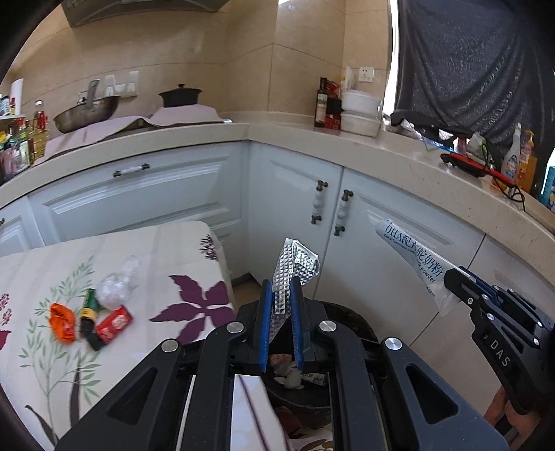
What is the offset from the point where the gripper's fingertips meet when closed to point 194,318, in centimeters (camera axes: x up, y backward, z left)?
(-6.4, -8.7, 10.0)

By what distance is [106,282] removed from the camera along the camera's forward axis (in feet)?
0.652

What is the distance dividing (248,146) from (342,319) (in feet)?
2.055

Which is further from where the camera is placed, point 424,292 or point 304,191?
point 304,191

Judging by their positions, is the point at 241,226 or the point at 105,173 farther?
the point at 241,226

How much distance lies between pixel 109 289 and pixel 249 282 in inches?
34.35

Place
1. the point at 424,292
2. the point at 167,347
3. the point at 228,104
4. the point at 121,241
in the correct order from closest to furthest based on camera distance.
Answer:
the point at 167,347 → the point at 121,241 → the point at 424,292 → the point at 228,104

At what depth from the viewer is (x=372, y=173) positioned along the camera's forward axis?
0.373 m

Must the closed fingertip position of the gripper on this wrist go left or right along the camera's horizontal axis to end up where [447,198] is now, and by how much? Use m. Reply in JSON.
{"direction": "right", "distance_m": 0.273}

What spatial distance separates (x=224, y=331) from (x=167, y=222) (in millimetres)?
678

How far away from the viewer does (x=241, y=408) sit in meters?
0.138

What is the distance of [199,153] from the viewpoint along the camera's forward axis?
609mm

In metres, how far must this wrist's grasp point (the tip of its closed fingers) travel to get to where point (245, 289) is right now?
0.928

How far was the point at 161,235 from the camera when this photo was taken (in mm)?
355

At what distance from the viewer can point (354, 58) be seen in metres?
0.758

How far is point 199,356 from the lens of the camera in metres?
0.067

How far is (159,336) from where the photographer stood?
188mm

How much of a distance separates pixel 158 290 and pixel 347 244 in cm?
42.5

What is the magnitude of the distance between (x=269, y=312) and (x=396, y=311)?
46.4 centimetres

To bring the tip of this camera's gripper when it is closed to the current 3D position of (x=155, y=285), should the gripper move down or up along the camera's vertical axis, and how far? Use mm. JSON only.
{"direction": "down", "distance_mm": 38}

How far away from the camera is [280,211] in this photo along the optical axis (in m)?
0.686

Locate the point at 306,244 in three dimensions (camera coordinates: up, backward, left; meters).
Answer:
(-0.035, -0.630, -0.077)

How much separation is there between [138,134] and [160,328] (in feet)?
1.718

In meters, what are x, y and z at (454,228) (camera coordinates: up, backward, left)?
(0.008, -0.286, -0.312)

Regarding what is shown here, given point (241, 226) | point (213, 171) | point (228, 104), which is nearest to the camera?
point (213, 171)

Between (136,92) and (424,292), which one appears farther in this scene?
(136,92)

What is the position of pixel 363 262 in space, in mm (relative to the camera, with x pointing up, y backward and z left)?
(-70, -481, -200)
